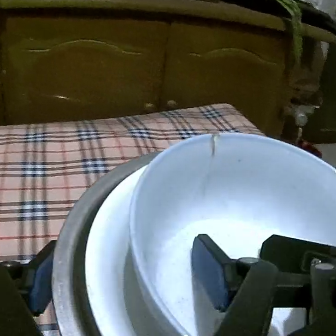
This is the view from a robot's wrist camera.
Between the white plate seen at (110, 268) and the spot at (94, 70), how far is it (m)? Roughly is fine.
0.69 m
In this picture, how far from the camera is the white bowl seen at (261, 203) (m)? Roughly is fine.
0.18 m
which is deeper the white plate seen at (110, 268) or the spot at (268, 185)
the spot at (268, 185)
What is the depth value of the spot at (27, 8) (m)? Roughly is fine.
0.62 m
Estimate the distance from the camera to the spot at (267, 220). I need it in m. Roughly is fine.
0.18 m
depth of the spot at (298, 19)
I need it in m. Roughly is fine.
0.77 m
